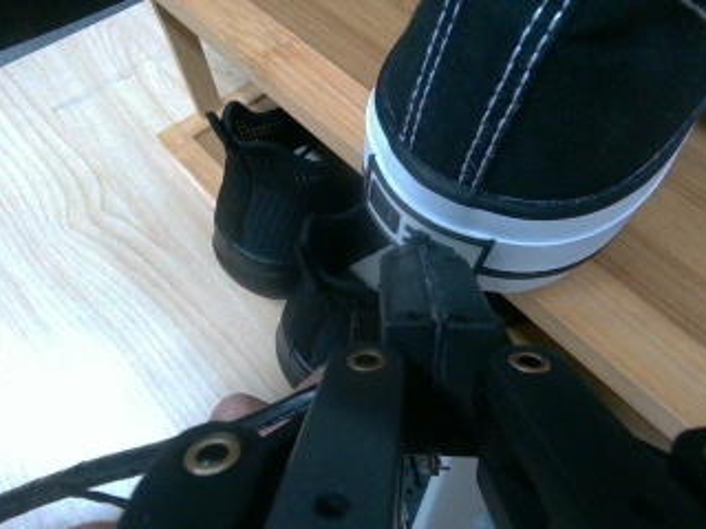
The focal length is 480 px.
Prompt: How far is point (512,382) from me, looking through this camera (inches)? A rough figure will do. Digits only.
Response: 3

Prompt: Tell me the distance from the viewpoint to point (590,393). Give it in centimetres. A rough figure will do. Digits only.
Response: 6

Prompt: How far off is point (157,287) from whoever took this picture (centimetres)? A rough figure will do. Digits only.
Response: 33

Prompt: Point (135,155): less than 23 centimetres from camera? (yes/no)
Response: no

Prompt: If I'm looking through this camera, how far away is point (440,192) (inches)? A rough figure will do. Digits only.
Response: 4

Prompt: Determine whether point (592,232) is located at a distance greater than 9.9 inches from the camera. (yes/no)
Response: no

